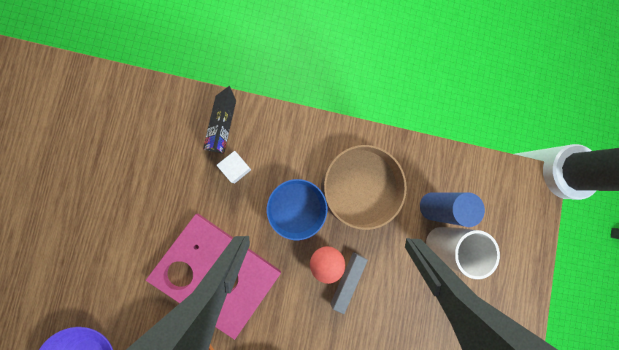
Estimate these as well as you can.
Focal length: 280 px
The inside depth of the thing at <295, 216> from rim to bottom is 0.032 m.
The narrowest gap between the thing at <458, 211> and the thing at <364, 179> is 0.040 m.
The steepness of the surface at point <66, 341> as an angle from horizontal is 39 degrees.
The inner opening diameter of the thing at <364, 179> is 0.115 m.
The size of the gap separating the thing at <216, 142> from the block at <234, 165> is 0.012 m.
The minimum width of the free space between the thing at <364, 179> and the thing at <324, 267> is 0.037 m.
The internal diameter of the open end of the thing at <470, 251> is 0.055 m.
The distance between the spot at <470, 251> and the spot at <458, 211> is 0.095 m.
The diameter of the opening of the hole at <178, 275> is 0.038 m.
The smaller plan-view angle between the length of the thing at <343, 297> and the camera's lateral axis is 65 degrees.
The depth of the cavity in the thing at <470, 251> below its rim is 0.075 m.
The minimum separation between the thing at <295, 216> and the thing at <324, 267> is 0.024 m.
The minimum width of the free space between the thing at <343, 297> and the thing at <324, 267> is 0.010 m.
